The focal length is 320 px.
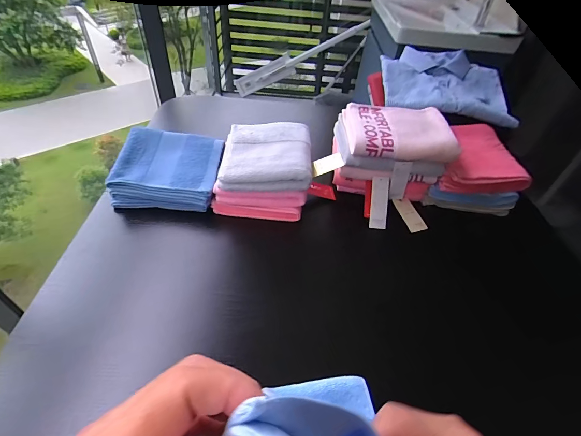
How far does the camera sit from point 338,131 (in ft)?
2.135

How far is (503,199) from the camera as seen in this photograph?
0.629 meters

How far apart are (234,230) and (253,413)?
651 mm

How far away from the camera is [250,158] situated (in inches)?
23.26

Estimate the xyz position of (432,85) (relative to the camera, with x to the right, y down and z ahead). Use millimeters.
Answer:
(326, -304, 732)

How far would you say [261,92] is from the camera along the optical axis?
7.273 ft

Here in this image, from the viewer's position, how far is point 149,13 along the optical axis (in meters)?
1.121

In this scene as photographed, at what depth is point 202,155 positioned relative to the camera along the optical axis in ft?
2.023

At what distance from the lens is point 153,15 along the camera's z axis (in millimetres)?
1124

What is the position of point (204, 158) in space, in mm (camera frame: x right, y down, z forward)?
(-166, -114, 613)

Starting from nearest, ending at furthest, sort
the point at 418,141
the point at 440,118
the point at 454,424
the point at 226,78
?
the point at 454,424 → the point at 418,141 → the point at 440,118 → the point at 226,78

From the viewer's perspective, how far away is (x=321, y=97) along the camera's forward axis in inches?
82.60

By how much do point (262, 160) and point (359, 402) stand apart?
1.316 feet

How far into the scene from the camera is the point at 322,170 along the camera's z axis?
606 millimetres

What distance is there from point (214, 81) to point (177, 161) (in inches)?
69.53

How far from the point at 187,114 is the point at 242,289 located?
92.1cm

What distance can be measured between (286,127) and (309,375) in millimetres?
583

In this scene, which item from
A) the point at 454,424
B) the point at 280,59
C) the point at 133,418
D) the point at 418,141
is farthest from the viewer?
the point at 280,59

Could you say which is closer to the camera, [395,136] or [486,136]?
[395,136]

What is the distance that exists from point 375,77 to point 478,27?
87.1 cm

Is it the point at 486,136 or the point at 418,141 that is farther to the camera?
the point at 486,136

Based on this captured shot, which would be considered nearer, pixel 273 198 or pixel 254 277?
pixel 273 198

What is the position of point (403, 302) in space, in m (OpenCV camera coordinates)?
(0.264, 0.199, 0.747)
